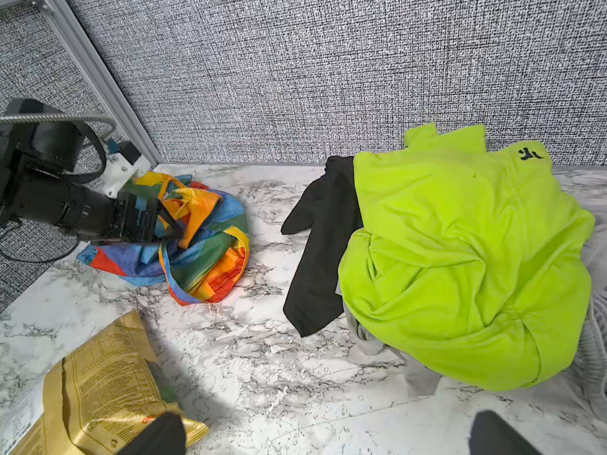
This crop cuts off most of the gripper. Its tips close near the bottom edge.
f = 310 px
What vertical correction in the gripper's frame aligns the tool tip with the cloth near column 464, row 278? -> 8 centimeters down
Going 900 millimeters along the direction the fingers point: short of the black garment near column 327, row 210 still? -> no
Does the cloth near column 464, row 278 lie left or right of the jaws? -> right
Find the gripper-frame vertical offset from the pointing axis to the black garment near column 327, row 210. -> 7 centimeters down
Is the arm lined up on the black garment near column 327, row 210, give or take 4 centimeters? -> no
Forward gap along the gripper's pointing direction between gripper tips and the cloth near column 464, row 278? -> 21 centimeters
